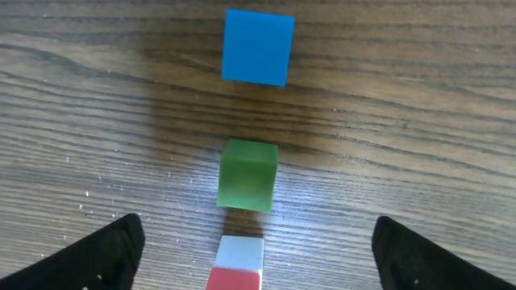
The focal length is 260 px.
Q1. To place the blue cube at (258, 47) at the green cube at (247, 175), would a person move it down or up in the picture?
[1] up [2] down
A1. 2

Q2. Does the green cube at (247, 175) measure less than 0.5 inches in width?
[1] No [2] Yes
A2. 1

